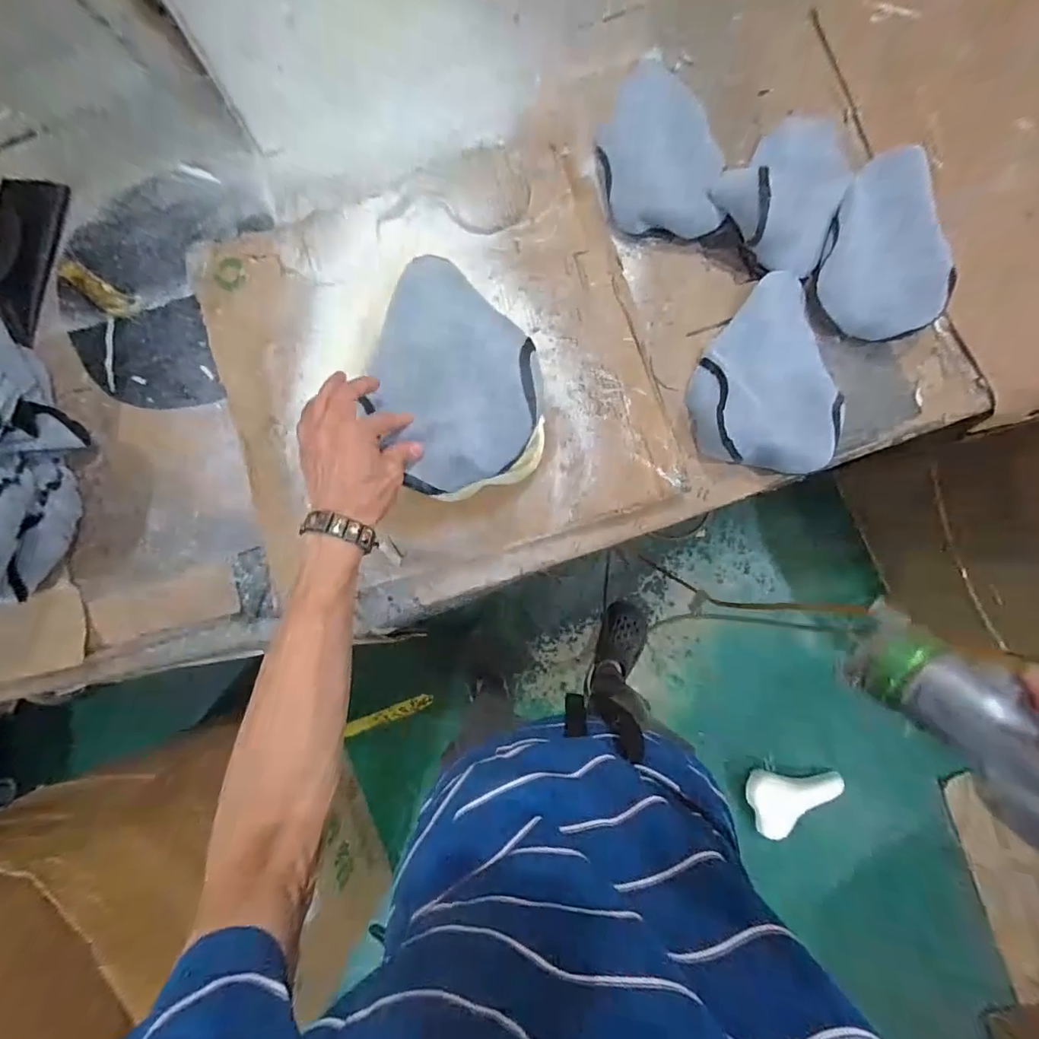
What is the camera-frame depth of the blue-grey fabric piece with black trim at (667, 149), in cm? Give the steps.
Edge pixels: (646, 59), (680, 239)
Physical size across the view ≈ 25.3 cm
Apparent size = √((680 − 646)² + (239 − 59)²) = 183 px
Focal length ≈ 480 px
Distance from the camera = focal length × physical size ÷ apparent size = 480 × 25.3 ÷ 183 = 66.4 cm
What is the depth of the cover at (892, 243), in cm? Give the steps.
Edge pixels: (884, 152), (884, 342)
Physical size across the view ≈ 26.0 cm
Apparent size = 342 − 152 = 190 px
Distance from the camera = focal length × physical size ÷ apparent size = 480 × 26.0 ÷ 190 = 65.7 cm
